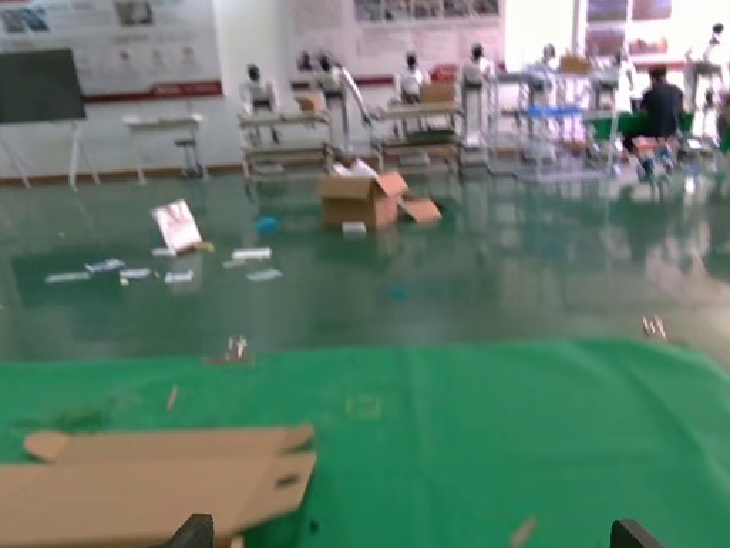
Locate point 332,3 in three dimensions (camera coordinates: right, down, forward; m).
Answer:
(-0.360, -2.997, 6.263)

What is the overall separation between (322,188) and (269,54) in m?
2.901

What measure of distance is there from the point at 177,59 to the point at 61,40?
3.950 feet

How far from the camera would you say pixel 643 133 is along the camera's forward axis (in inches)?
228.99

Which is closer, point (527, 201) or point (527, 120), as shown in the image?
point (527, 201)

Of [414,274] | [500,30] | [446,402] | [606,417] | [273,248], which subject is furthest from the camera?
[500,30]

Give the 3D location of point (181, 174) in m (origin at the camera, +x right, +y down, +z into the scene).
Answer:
(-2.236, -1.212, 6.890)

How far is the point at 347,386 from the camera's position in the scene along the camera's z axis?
68.6 centimetres

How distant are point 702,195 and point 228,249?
431.8 centimetres

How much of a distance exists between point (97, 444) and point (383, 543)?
337mm

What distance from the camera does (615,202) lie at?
5155mm

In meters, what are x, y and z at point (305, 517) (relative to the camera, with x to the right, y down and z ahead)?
(-0.051, 0.210, 0.473)

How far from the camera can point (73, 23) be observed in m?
6.105

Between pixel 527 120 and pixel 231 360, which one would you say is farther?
pixel 527 120

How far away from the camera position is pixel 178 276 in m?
3.708

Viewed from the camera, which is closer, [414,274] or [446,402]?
[446,402]

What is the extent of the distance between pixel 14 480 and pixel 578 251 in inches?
153.49

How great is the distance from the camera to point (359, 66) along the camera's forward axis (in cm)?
651.6

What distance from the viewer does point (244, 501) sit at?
44.4 centimetres

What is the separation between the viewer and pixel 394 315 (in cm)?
304.1

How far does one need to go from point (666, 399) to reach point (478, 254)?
341.3cm

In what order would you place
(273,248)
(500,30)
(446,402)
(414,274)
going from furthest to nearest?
1. (500,30)
2. (273,248)
3. (414,274)
4. (446,402)

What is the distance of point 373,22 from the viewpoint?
634.7 centimetres
